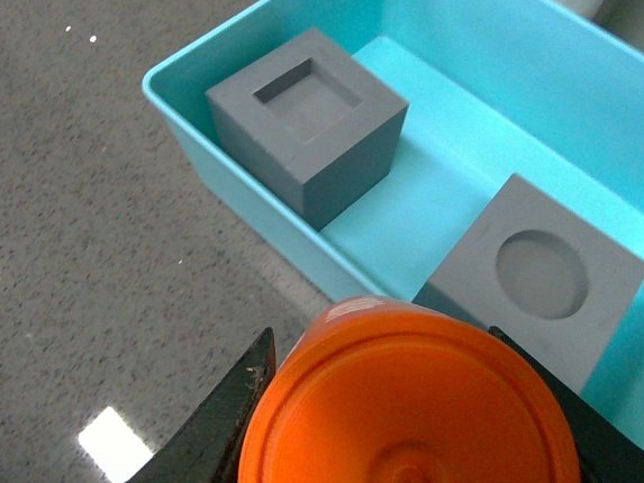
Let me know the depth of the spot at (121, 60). Estimated at 39.2cm.
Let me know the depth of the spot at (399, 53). Estimated at 40.6cm.
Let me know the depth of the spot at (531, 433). Estimated at 6.3cm.
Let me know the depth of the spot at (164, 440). Estimated at 26.7cm.
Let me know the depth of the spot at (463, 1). Estimated at 33.4cm.
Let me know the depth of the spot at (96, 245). Estimated at 31.8cm.
